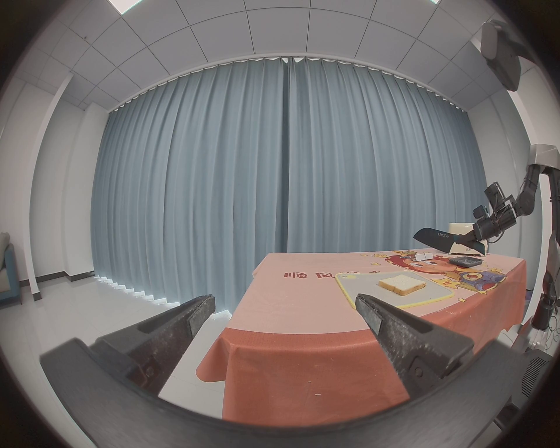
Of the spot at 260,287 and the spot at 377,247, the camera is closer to the spot at 260,287.
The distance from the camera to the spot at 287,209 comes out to 1.21 m.
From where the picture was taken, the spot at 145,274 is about 1.30 m away.
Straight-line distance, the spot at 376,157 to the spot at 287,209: 0.97 m.
